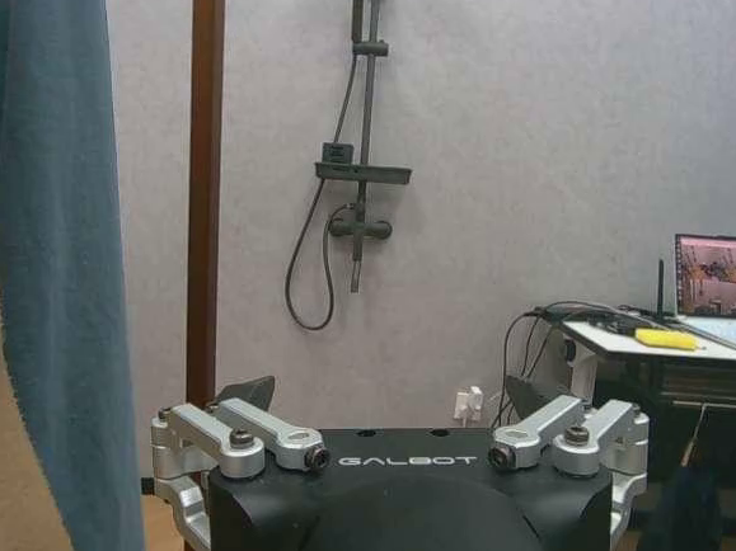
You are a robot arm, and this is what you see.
The camera depth at point 423,128 is 1.52 metres.
A straight line from point 688,125 to point 425,358 would be 1.08 metres long.
The camera's distance to point 355,5 comes out to 1.36 metres.
The camera depth at point 425,358 is 1.61 metres.
The depth of point 315,244 is 1.56 metres.
The range from the camera to point 502,333 is 1.60 metres.
The picture puts point 732,460 at a depth of 1.16 metres.
